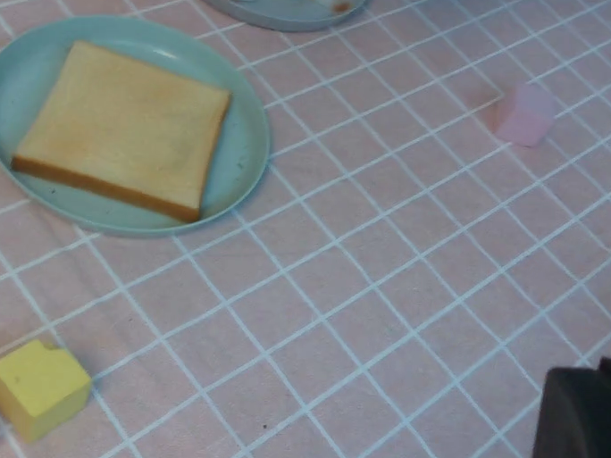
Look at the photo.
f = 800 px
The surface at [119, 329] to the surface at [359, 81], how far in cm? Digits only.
30.6
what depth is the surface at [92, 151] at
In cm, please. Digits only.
49.3
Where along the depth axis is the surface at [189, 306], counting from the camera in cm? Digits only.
47.6
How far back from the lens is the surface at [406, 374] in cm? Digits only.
50.2
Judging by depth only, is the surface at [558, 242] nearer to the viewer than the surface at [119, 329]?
no
